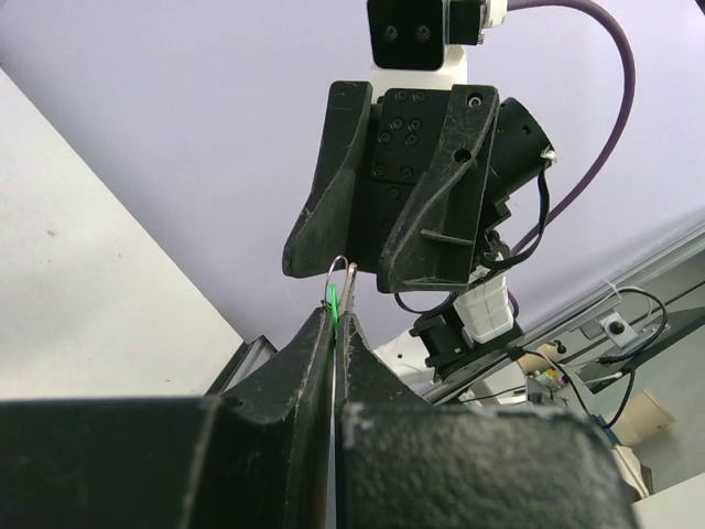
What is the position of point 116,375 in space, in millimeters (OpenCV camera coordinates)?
(-300, 135, 550)

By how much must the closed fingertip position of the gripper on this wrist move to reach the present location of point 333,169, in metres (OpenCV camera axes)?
(-0.003, -0.065, 0.059)

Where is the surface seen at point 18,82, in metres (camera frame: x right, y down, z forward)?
(-0.595, -0.336, 0.767)

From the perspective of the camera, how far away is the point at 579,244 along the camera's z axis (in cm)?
75.7

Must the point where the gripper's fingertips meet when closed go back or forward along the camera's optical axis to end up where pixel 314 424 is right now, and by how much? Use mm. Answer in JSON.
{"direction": "back", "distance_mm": 109}

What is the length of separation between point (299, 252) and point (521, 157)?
0.594 ft

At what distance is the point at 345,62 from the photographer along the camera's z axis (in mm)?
711

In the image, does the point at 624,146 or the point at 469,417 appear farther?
the point at 624,146

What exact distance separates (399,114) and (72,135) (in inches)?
31.14

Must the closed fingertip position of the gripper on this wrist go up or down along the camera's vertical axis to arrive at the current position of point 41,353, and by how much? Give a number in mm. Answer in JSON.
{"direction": "down", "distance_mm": 78}

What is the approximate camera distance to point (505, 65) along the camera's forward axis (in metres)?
0.688

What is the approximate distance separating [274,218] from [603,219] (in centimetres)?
57.8

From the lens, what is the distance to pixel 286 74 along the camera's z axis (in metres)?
0.725

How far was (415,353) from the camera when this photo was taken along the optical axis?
1.865 feet

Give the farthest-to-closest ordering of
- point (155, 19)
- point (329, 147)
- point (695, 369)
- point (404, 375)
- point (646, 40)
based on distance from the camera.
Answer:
point (695, 369) > point (155, 19) > point (646, 40) > point (404, 375) > point (329, 147)

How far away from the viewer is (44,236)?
586 millimetres

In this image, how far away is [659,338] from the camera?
64.1 centimetres

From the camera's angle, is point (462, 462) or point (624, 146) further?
point (624, 146)

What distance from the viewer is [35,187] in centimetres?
62.3

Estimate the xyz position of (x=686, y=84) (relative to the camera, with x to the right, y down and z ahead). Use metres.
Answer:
(0.528, -0.290, 0.672)

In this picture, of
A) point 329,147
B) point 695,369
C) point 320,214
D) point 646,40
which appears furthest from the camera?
point 695,369

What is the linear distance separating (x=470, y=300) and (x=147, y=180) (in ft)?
2.088

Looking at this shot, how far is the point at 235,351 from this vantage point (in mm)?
792

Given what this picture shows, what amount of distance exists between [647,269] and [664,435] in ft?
7.902

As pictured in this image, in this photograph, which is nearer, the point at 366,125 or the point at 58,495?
the point at 58,495

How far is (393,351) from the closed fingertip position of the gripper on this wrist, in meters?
0.440

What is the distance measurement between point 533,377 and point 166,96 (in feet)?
2.634
